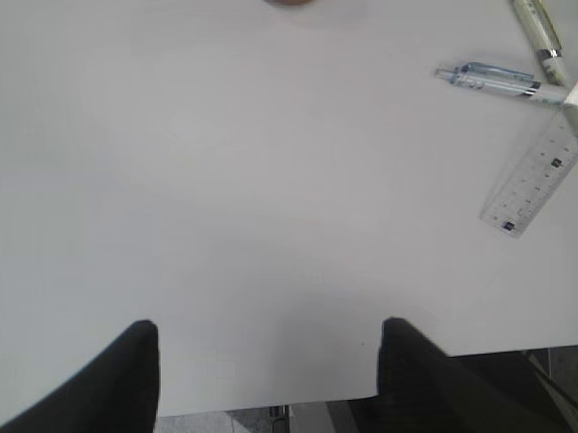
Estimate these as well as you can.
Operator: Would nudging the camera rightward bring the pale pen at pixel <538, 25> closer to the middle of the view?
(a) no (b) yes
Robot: b
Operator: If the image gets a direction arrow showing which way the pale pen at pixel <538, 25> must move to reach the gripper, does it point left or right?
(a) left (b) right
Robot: a
